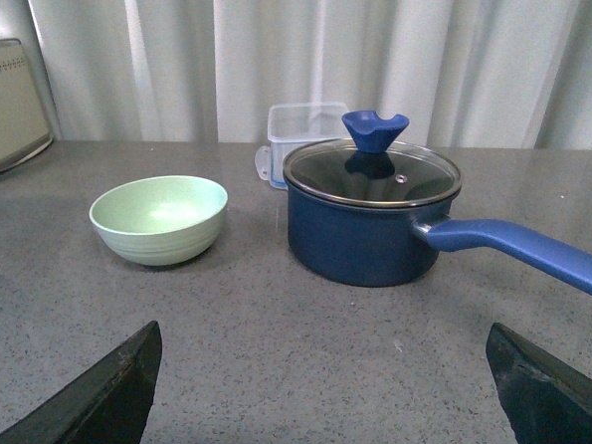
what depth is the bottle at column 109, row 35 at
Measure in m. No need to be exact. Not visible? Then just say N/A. N/A
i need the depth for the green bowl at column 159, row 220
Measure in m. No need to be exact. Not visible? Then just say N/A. 0.45
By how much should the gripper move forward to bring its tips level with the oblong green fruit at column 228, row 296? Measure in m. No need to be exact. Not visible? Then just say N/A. N/A
